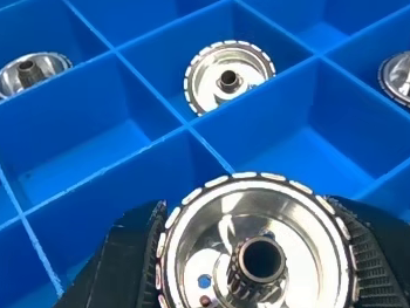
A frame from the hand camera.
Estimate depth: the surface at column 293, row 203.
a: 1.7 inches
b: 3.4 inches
b
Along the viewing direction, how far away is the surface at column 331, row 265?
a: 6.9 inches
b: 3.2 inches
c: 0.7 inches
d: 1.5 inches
b
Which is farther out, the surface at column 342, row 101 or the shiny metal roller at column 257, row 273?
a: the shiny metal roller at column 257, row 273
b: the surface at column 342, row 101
b
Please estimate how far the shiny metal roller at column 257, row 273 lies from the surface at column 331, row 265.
0.5 inches
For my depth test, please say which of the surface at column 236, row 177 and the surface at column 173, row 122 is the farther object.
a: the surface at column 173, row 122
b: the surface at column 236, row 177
a
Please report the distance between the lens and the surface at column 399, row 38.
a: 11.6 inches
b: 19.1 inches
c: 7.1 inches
c
